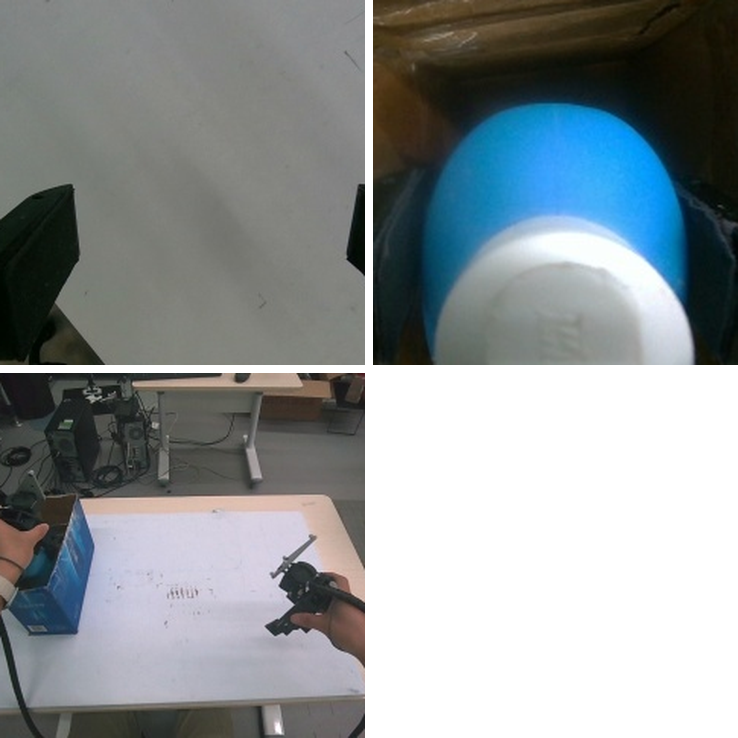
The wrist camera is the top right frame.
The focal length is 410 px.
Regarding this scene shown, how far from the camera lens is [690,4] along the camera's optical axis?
126mm

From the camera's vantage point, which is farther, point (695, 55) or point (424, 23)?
point (695, 55)

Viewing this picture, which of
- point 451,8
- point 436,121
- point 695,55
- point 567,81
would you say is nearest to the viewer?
point 451,8

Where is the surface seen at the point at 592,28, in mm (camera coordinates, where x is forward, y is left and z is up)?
(144, -12, 54)

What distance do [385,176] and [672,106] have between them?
0.113 meters

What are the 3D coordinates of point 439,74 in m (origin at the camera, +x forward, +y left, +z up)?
(0.172, 0.051, 0.047)

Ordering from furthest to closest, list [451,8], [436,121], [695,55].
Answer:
1. [436,121]
2. [695,55]
3. [451,8]

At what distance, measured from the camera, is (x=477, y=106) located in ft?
0.747

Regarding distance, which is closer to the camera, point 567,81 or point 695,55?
point 695,55

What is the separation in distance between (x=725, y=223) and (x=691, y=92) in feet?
0.239

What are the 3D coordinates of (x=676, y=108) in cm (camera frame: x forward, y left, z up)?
(15.6, -4.4, 2.7)

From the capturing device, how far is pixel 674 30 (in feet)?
0.492

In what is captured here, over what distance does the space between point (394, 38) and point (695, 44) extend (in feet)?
0.304

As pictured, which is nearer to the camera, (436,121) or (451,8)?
(451,8)

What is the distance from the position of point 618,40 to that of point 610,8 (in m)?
0.049

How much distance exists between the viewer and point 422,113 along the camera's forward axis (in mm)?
142

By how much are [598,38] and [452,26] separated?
2.63 inches

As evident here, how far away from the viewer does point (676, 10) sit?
130mm

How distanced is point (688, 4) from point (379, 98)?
0.309ft

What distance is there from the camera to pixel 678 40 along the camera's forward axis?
5.79 inches

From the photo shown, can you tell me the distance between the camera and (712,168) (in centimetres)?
12.7

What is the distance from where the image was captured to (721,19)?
0.116 metres

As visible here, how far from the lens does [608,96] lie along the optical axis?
233 millimetres
